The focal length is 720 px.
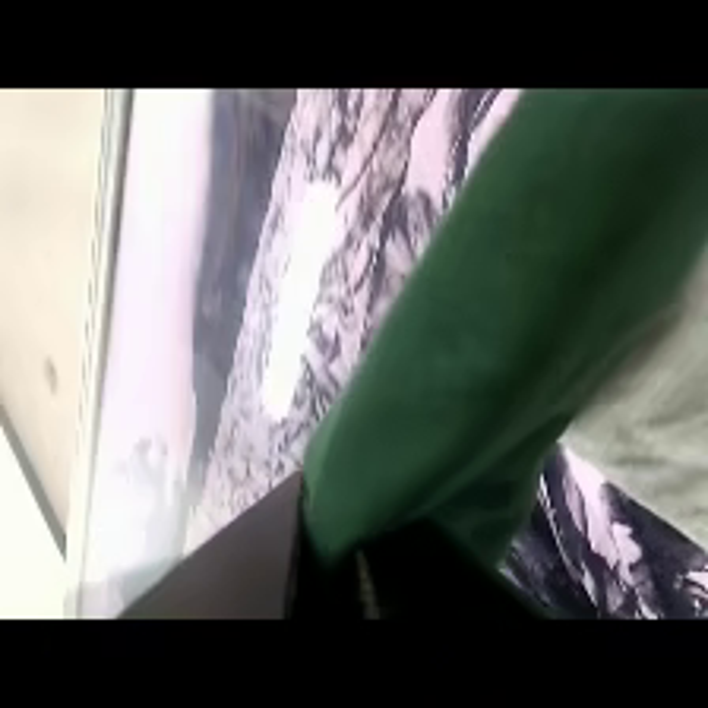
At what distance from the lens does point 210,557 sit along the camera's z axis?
0.387 feet

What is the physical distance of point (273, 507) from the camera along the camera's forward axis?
0.14 meters

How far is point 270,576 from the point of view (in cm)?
11.2
